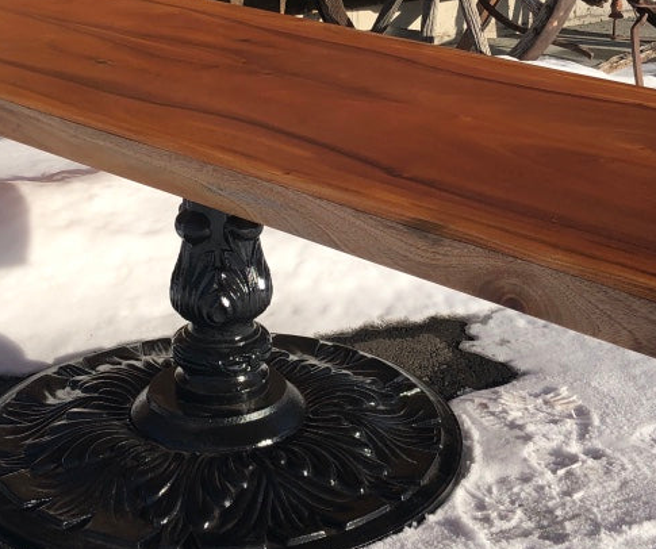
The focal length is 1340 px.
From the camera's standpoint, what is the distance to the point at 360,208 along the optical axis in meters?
1.16

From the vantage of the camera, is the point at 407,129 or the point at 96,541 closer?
the point at 407,129

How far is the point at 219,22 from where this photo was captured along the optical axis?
215cm

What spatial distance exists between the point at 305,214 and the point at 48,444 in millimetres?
980

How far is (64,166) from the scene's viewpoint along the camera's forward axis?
3.03 metres

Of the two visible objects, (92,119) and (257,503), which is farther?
(257,503)

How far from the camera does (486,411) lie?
2.26 meters

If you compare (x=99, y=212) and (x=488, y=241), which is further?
(x=99, y=212)

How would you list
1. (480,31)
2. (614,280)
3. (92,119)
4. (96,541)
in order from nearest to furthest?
1. (614,280)
2. (92,119)
3. (96,541)
4. (480,31)

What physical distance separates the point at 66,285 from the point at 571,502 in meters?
1.13

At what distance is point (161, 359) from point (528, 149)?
3.77 ft

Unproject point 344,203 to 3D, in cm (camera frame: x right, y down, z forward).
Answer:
(1, -6, 117)

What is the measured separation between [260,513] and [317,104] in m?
0.63

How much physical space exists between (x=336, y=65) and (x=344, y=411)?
621 mm

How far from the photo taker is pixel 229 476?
77.3 inches

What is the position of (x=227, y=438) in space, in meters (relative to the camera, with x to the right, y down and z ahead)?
(-0.15, 0.25, 2.04)

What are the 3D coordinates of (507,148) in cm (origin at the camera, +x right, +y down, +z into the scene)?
(19, -13, 139)

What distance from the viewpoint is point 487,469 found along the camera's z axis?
2048 millimetres

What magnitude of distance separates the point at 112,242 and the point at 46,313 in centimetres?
25

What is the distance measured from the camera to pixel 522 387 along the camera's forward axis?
2364 mm

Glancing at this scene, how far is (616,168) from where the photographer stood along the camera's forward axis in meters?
1.33

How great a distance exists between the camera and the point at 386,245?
115 centimetres

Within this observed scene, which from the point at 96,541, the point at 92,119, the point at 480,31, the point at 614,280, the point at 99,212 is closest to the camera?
the point at 614,280
